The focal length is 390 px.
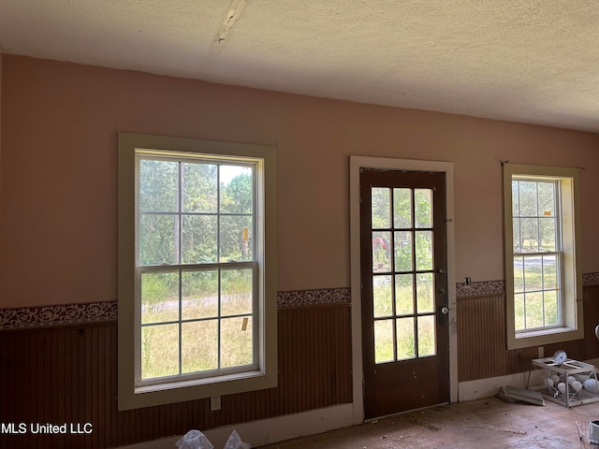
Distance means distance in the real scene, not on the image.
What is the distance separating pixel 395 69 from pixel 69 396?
293 cm

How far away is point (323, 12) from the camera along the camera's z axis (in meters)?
1.86

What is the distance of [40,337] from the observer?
2330 mm

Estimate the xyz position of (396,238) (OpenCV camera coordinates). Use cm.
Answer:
(84, 13, 337)

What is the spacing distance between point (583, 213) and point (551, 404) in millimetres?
2058

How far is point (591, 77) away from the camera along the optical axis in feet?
8.99

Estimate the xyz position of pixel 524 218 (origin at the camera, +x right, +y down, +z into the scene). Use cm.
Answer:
(234, -6, 402)

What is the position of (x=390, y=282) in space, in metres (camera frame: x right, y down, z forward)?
(0.79, 0.50, 3.34)

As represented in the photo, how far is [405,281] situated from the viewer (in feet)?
11.1

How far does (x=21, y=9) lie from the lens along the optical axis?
182 centimetres

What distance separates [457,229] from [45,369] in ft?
11.0

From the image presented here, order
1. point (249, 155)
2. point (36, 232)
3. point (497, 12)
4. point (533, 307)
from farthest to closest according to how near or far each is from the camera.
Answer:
point (533, 307), point (249, 155), point (36, 232), point (497, 12)

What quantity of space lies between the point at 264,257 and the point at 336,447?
1451 mm

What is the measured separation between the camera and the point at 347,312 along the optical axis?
3.14 m

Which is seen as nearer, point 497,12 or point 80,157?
point 497,12

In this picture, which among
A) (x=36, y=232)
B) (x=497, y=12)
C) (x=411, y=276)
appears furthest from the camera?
(x=411, y=276)

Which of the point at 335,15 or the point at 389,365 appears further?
the point at 389,365

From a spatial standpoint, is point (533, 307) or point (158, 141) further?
point (533, 307)

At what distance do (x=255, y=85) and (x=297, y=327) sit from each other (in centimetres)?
184

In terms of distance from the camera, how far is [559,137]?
4156 millimetres

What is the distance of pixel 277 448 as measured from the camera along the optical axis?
2762 mm

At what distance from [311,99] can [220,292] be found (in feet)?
5.41

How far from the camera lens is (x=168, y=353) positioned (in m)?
2.65
